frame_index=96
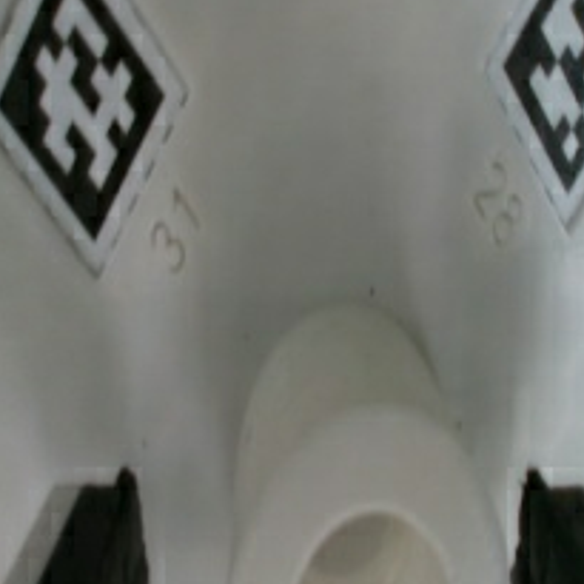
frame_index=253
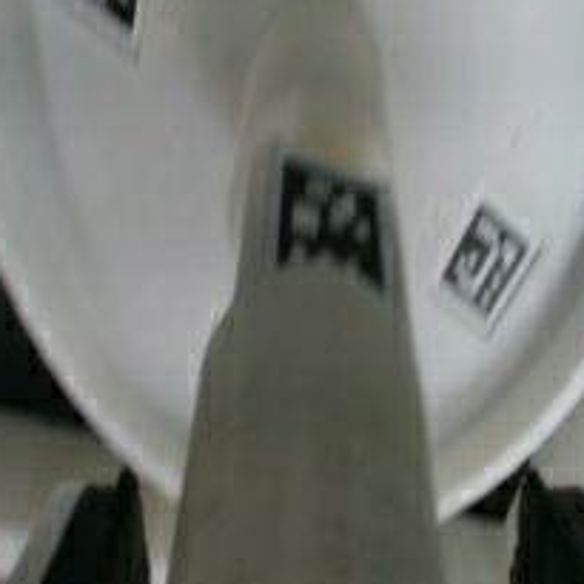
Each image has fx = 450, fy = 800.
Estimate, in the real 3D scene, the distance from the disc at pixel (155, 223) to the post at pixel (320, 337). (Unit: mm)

About 98 millimetres.

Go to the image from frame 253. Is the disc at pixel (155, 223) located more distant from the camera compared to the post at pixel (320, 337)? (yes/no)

Yes.

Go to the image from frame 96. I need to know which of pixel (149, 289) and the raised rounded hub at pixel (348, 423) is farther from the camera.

Pixel (149, 289), I'd say.

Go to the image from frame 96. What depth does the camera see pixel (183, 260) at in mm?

It's roughly 84 millimetres from the lens.

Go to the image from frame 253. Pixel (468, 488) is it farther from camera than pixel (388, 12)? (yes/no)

Yes.

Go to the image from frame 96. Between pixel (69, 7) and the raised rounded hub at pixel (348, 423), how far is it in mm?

60 millimetres or so.

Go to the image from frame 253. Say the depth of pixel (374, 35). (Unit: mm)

Maybe 122 millimetres.

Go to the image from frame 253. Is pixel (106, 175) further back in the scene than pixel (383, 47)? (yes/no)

Yes.

